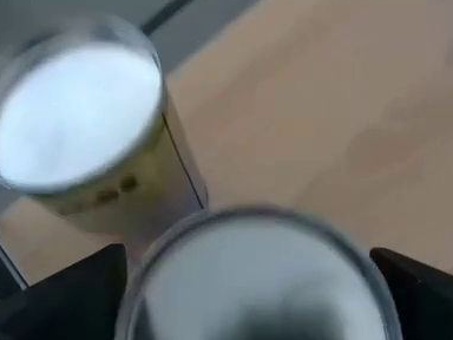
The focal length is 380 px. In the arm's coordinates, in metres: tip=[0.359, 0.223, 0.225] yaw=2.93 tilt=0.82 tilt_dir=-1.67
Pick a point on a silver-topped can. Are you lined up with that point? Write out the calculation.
Silver-topped can: pixel (254, 316)
Where the gripper would land if lowered straight down: (255, 268)
Error right in the image: about 0.001 m
Error up in the image: about -0.017 m
Image right, in the arm's axes = (cos(yaw), sin(yaw)) = (cos(2.93), sin(2.93)) = (-0.978, 0.210)
Image up, in the arm's axes = (-sin(yaw), cos(yaw)) = (-0.210, -0.978)
Move = error right * image right + error up * image up = 0.001 * (-0.978, 0.210) + (-0.017) * (-0.210, -0.978) = (0.003, 0.017) m
Target = tip + move = (0.359, 0.223) + (0.003, 0.017) = (0.362, 0.240) m
Length of the move = sqrt(0.003^2 + 0.017^2) = 0.017 m
Lined up (within 0.02 m)? 0.017 < 0.02, so yes
